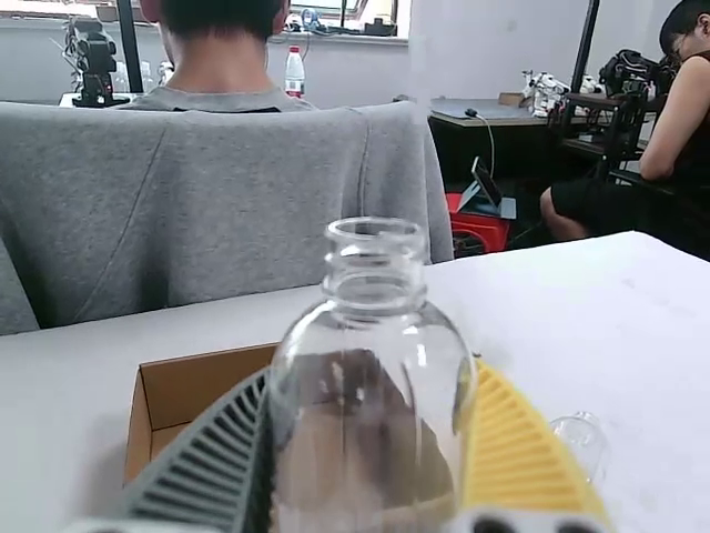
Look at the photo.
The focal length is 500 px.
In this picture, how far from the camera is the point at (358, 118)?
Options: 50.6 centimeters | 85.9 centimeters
50.6 centimeters

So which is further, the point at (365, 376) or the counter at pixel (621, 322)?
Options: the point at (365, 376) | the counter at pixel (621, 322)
the counter at pixel (621, 322)

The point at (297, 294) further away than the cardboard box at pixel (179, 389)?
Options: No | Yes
Yes

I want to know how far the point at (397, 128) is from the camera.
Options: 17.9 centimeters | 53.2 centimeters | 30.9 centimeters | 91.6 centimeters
53.2 centimeters

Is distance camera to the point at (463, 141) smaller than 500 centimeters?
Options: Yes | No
Yes

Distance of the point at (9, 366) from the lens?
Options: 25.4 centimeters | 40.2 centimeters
40.2 centimeters

